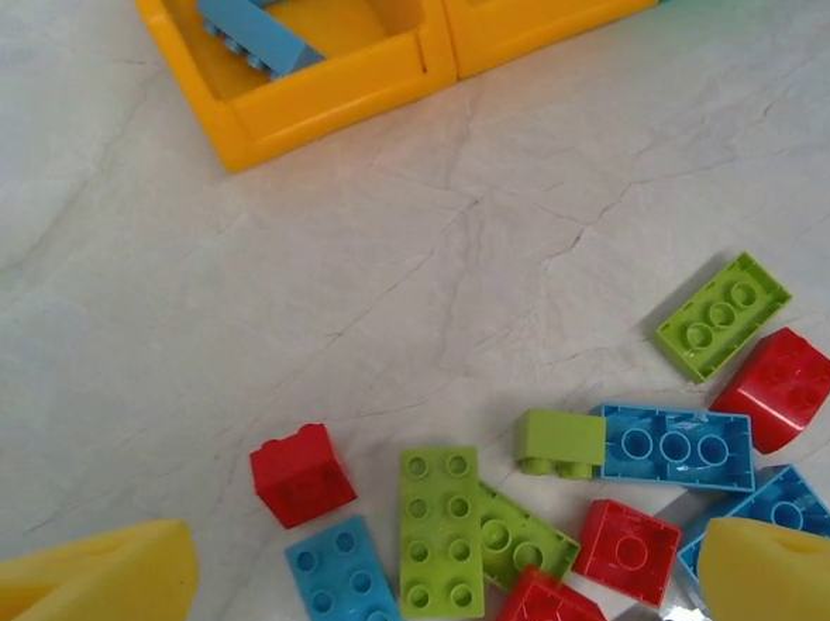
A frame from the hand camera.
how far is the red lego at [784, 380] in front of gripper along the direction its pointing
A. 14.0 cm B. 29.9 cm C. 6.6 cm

A.

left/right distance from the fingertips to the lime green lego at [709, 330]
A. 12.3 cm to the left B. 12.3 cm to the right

B.

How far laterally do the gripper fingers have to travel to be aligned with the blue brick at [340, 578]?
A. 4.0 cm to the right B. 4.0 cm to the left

B.

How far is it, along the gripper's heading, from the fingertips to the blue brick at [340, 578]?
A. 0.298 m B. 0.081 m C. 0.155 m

B.

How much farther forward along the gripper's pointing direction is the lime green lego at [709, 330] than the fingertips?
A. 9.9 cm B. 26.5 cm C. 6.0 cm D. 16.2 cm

D.

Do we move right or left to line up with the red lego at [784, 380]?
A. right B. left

A.

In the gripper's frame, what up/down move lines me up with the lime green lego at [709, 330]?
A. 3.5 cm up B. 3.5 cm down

B.

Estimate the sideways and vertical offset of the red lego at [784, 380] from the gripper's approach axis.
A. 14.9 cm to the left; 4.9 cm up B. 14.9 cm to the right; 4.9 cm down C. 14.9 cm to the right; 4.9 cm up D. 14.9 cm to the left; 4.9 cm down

B.

